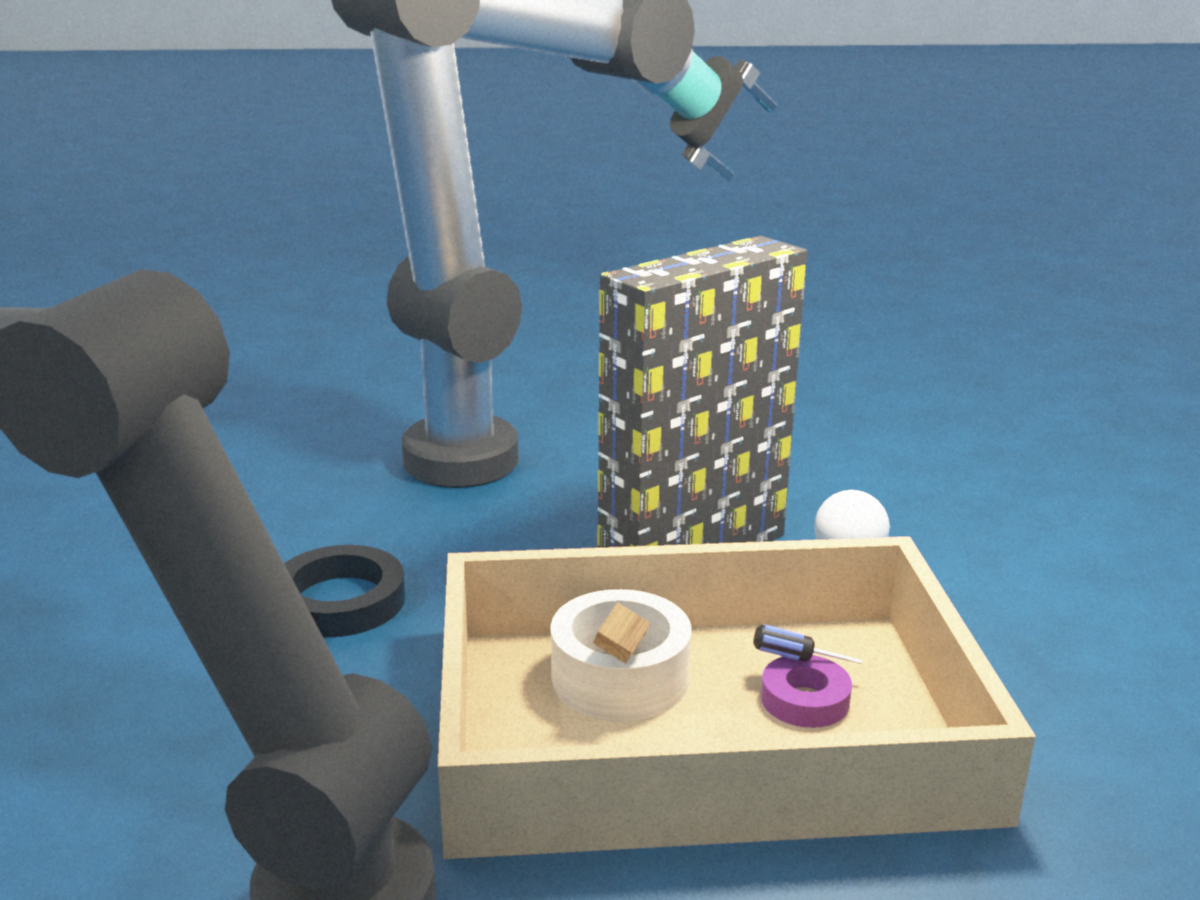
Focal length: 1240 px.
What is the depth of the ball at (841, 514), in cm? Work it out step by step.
Physical span ≈ 6.0 cm
Opposite edges: (816, 516), (885, 513)
Span in pixels = √((885 − 816)² + (516 − 513)²) = 69 px
Depth = focal length × physical span / span in pixels = 1240 × 6.0 / 69 = 107.8 cm
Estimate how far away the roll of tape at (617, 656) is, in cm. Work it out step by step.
Physical span ≈ 10.3 cm
Opposite edges: (551, 656), (689, 656)
Span in pixels = 689 − 551 = 138 px
Depth = focal length × physical span / span in pixels = 1240 × 10.3 / 138 = 92.6 cm
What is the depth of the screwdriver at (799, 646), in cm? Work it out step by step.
Physical span ≈ 8.7 cm
Opposite edges: (754, 635), (861, 662)
Span in pixels = √((861 − 754)² + (662 − 635)²) = 110 px
Depth = focal length × physical span / span in pixels = 1240 × 8.7 / 110 = 98.1 cm
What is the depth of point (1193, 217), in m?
2.259
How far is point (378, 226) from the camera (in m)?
2.160
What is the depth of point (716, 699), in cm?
94.5
